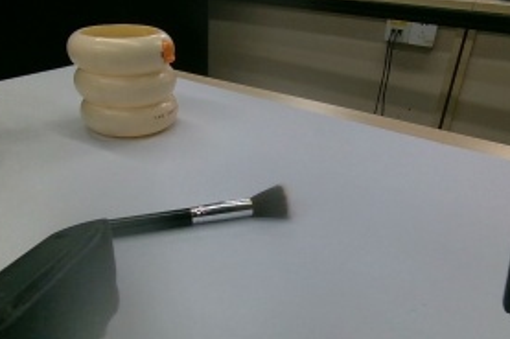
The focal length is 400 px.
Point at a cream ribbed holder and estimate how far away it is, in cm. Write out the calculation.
Position in the image: (120, 54)
Endpoints: (74, 83), (174, 77)
Size in pixels = √((174 - 74)² + (83 - 77)²) = 100 px
True size ≈ 9.7 cm
Depth = focal length · true size / size in pixels = 400 · 9.7 / 100 = 38.8 cm
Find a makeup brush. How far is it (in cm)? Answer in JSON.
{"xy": [267, 203], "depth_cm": 30.3}
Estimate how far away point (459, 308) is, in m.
0.233
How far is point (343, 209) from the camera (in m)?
0.321
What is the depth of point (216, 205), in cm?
29.8
